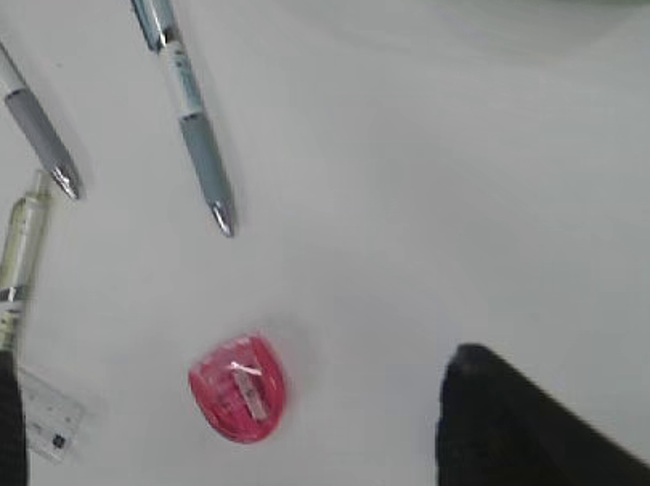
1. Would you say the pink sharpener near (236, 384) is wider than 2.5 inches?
No.
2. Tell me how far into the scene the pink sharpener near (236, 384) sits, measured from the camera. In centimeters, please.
Its depth is about 33.9 centimeters.
